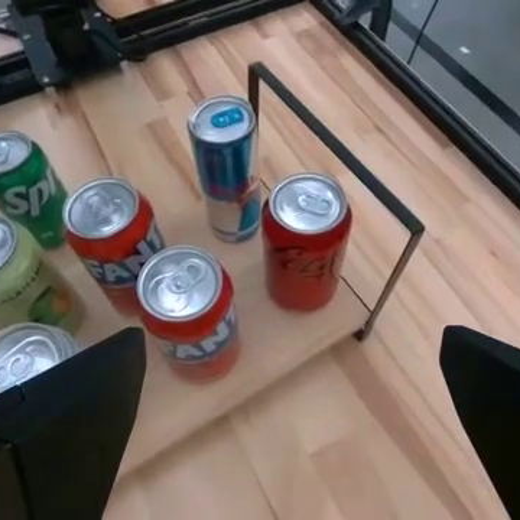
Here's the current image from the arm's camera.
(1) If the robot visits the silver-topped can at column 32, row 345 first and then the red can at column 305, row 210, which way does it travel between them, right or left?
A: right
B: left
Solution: A
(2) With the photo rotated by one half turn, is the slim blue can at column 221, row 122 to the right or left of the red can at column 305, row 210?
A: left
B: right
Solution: B
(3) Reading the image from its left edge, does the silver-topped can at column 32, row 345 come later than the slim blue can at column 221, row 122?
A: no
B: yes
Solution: A
